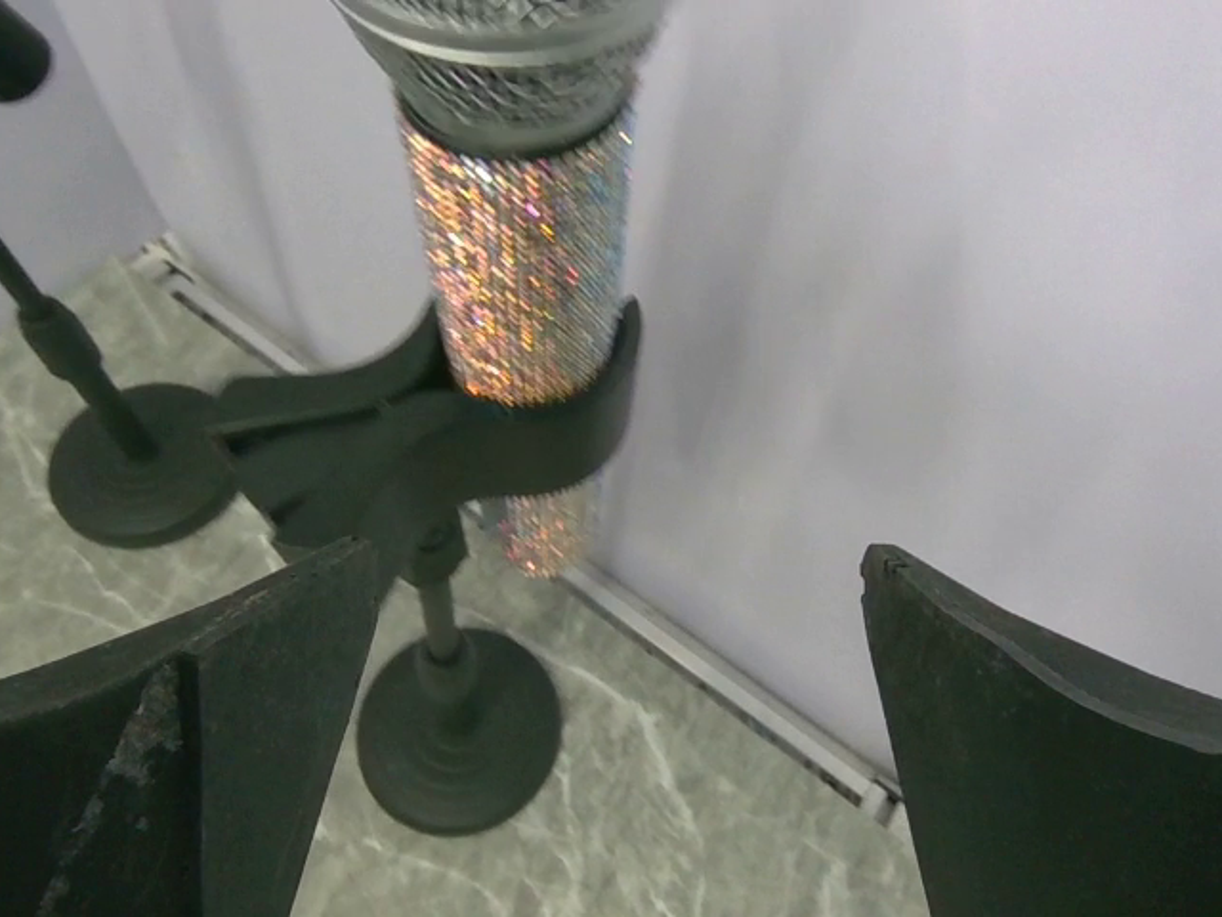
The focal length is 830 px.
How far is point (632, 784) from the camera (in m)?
0.46
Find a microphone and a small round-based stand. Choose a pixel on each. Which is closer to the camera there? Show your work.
Microphone: at (510, 71), depth ~ 10.5 cm
Small round-based stand: at (461, 721), depth ~ 44.1 cm
Depths: 10.5 < 44.1
Closer to the camera: microphone
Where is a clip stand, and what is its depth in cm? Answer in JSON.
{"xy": [140, 476], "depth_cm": 48.7}
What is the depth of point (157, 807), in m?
0.09
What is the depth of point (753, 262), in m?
0.29
